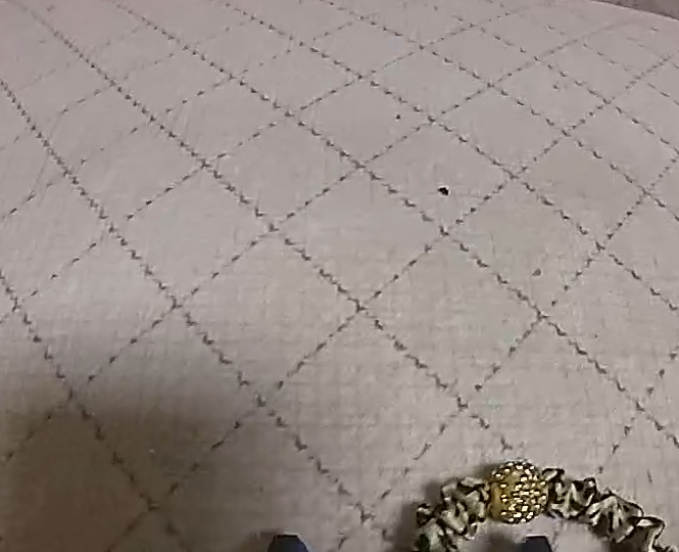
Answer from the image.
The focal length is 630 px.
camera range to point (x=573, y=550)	11.6 cm
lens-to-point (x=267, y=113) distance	20.7 cm
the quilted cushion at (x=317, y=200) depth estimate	17.9 cm
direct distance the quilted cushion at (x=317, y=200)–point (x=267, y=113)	4.7 cm
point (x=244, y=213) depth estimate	17.5 cm
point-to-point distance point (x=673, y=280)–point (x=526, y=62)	11.8 cm
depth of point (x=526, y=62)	24.0 cm
